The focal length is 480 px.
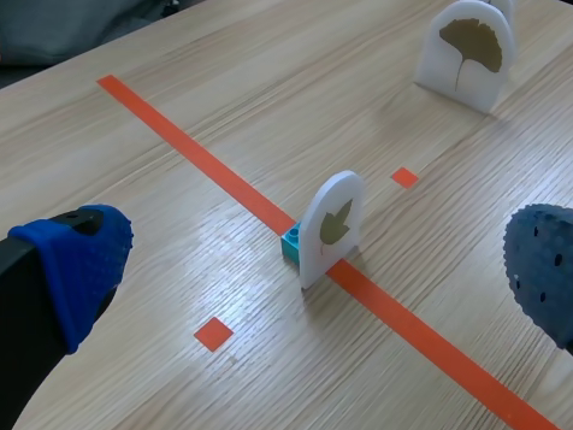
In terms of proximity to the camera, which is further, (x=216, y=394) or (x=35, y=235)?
(x=216, y=394)

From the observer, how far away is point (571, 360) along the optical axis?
1.029 feet

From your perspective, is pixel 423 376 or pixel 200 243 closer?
pixel 423 376

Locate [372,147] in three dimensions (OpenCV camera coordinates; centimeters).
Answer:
(8.1, -6.4, 44.9)

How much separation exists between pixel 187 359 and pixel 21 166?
0.26m

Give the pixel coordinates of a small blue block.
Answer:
[290, 245]

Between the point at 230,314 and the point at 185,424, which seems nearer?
the point at 185,424

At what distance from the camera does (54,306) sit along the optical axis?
0.09 m

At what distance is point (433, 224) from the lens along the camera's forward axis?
38.9cm

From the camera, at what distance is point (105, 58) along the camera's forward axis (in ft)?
1.80

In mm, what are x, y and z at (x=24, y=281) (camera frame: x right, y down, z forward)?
(-44, 11, 79)

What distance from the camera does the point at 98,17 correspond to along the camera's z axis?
673 millimetres

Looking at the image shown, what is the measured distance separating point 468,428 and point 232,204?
23.9 cm

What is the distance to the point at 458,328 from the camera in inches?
12.97

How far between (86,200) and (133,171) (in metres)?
0.05

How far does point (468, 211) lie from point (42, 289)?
0.37 meters

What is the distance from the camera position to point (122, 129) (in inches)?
18.40

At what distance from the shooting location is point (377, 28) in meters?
0.59
